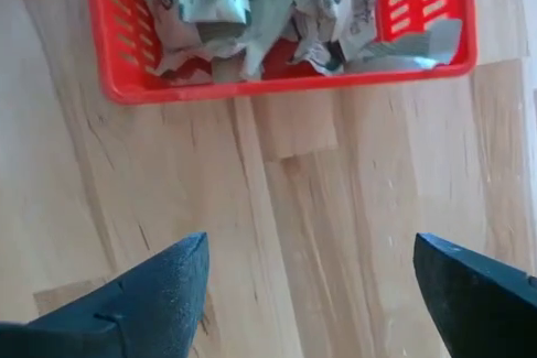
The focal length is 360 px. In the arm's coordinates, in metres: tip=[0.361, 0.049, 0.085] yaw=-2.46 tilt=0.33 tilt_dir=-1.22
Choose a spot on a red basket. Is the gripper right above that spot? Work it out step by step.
Red basket: at (128, 50)
Where the gripper would land: (281, 210)
Error right in the picture ≈ -0.068 m
Error up in the picture ≈ 0.072 m
Picture right, in the arm's axes = (cos(yaw), sin(yaw)) = (cos(-2.46), sin(-2.46)) = (-0.777, -0.630)
Picture up, in the arm's axes = (-sin(yaw), cos(yaw)) = (0.630, -0.777)
Move = error right × picture right + error up × picture up = -0.068 × (-0.777, -0.630) + 0.072 × (0.630, -0.777) = (0.098, -0.013) m
Target = tip + move = (0.361, 0.049) + (0.098, -0.013) = (0.459, 0.036) m
Length of the move = √(0.098² + (-0.013)²) = 0.099 m
Lined up (within 0.02 m)? 0.099 ≥ 0.02, so no
